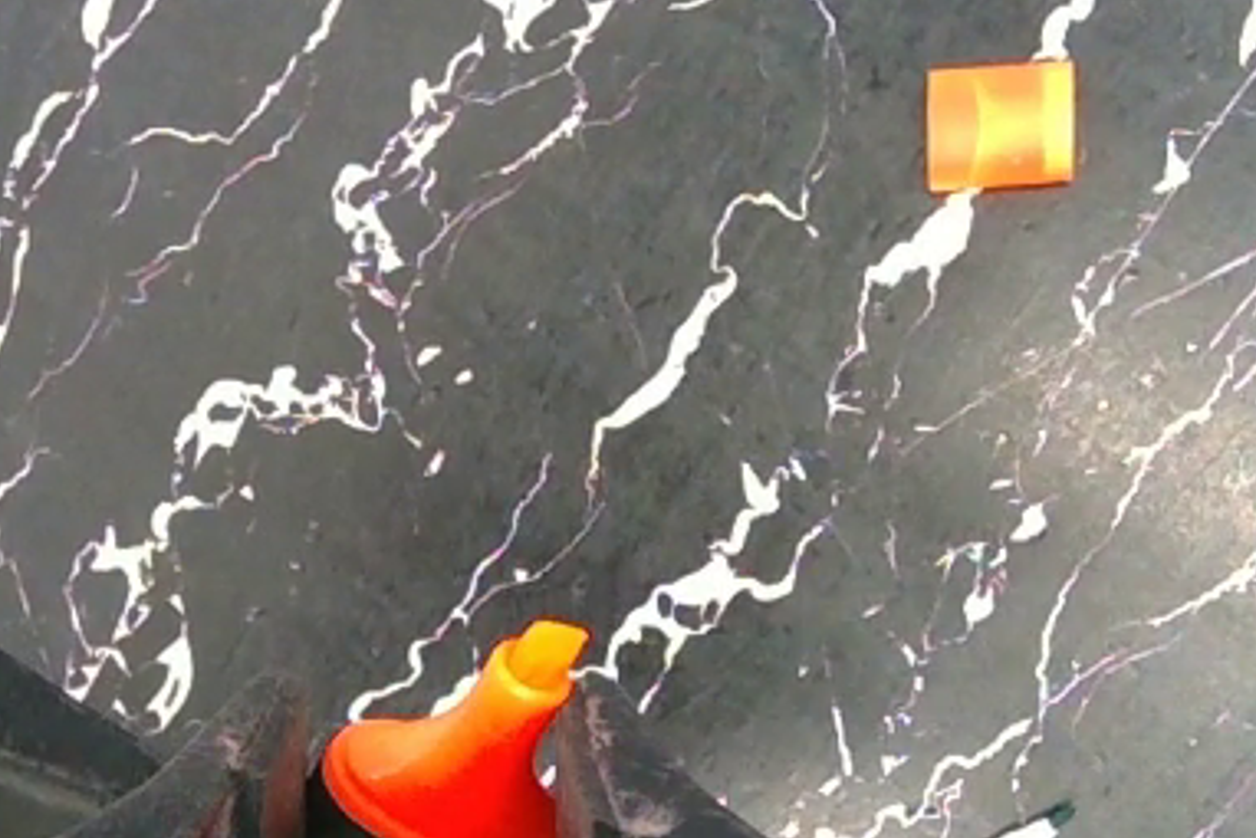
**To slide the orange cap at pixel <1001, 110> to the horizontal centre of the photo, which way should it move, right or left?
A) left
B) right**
A)

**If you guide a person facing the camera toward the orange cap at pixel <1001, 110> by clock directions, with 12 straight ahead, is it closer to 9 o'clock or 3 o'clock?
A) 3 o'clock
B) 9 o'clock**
B)

